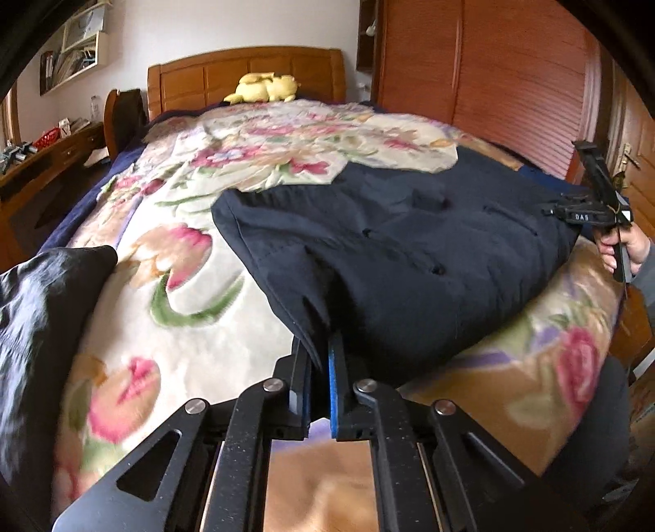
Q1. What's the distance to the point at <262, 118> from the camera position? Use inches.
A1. 40in

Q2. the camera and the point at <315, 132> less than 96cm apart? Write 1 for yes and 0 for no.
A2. 1

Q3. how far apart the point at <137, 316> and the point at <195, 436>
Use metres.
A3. 0.21m

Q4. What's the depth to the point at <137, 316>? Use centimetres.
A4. 20cm

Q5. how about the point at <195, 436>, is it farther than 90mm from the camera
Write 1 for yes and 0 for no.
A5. 0

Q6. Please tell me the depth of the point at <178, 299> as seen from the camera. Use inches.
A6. 9in

